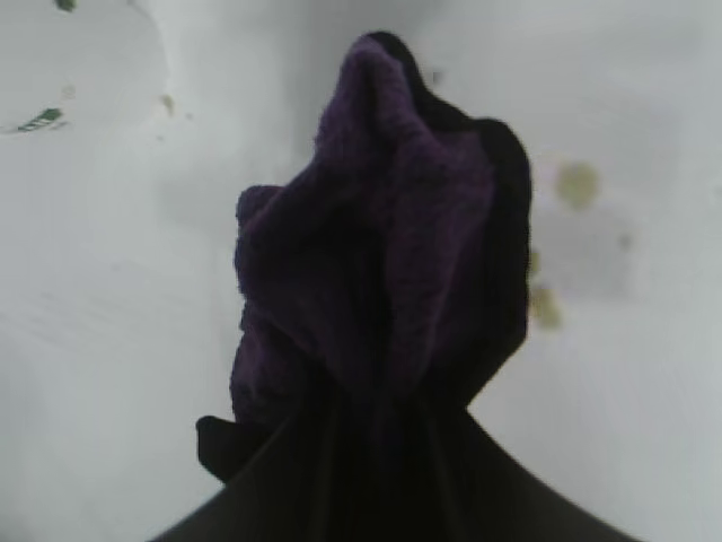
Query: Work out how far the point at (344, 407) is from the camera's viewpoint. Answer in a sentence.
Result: I'd estimate 0.100m.
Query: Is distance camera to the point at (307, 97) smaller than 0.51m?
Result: yes
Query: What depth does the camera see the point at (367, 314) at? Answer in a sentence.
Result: I'd estimate 0.105m.
